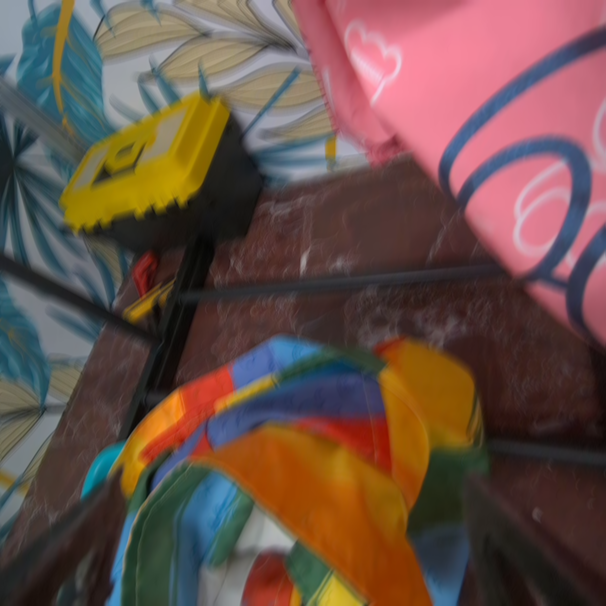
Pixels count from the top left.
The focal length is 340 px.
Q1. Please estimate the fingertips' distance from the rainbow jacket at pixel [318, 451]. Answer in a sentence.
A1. The separation between the fingertips and the rainbow jacket at pixel [318, 451] measures 7.4 cm.

